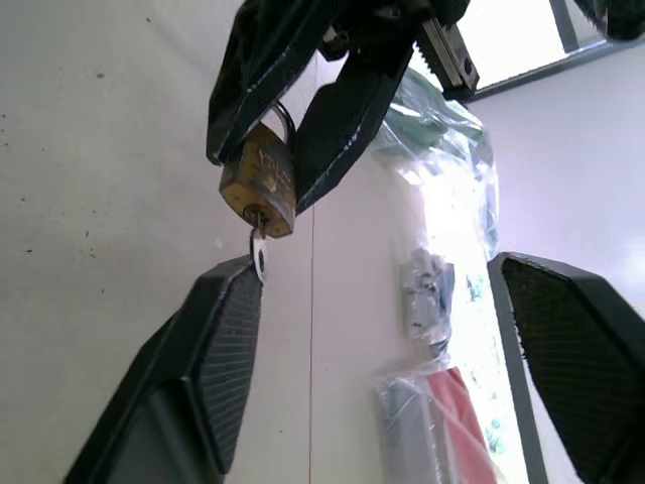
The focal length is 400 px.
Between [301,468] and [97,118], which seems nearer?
[97,118]

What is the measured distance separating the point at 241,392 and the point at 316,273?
0.796ft

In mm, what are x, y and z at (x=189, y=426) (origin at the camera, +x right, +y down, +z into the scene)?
(-20, 29, 61)

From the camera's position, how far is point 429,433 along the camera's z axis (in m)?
0.316

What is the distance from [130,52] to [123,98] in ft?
0.096

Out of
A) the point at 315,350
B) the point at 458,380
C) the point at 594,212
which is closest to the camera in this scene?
the point at 315,350

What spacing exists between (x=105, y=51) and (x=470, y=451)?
1.302ft

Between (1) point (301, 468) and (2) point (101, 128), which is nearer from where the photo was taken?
(2) point (101, 128)

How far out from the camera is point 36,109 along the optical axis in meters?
0.149

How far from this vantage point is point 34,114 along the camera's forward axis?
0.486ft

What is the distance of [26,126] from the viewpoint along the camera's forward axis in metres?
0.144

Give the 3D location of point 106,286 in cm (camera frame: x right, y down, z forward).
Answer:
(-8.5, 1.8, 15.7)

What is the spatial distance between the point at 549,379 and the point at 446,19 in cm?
11.1

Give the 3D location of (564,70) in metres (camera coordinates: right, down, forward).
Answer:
(0.571, -0.395, 0.905)

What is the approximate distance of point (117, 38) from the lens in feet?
0.630

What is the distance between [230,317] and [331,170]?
2.49 inches

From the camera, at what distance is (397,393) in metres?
0.318

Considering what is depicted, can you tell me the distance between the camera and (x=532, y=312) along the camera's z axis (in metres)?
0.086

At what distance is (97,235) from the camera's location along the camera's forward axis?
0.159 meters

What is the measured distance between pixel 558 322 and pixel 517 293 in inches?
0.71

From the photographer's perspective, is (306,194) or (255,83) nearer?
(255,83)

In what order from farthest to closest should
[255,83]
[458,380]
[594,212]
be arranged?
[594,212] → [458,380] → [255,83]

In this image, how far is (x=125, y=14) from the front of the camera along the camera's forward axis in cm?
20.1
